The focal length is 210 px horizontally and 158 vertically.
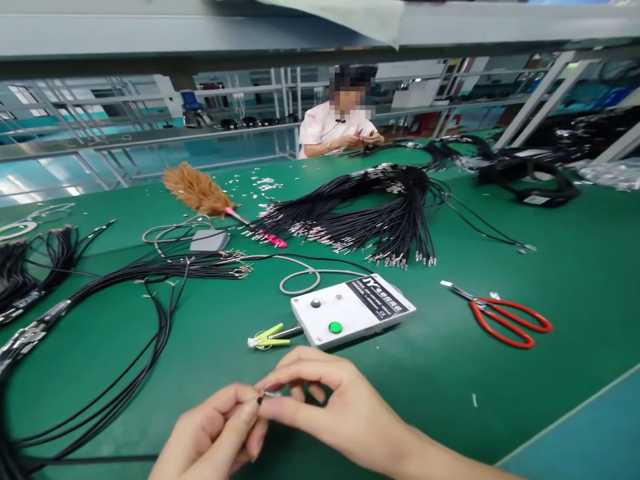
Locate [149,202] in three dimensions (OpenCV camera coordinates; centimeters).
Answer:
(-62.0, -18.1, 67.3)

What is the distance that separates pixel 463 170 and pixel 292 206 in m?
0.757

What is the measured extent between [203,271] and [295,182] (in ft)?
1.972

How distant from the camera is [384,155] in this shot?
119.9cm

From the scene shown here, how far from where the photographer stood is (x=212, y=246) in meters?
0.466

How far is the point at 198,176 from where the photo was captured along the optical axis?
68.9cm

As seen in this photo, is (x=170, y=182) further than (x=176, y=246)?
Yes

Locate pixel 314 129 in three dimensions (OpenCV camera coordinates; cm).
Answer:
(-3.6, -78.2, 112.3)

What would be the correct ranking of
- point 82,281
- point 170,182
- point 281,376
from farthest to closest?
point 170,182, point 82,281, point 281,376

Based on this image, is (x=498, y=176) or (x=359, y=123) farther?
(x=359, y=123)

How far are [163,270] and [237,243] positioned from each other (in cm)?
17.9

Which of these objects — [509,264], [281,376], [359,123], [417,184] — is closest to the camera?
[281,376]

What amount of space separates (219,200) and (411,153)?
108.3 centimetres

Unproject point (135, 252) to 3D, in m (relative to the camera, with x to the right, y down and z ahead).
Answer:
(-0.469, 0.040, 0.463)

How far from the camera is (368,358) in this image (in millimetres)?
311

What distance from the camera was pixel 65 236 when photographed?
0.501 metres

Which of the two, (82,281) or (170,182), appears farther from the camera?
(170,182)

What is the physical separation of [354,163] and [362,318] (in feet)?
3.384

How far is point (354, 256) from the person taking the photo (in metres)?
0.478

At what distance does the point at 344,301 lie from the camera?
32.1 cm

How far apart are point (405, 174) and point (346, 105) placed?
690mm

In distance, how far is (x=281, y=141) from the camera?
10.191 ft

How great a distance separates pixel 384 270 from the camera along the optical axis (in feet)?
1.494
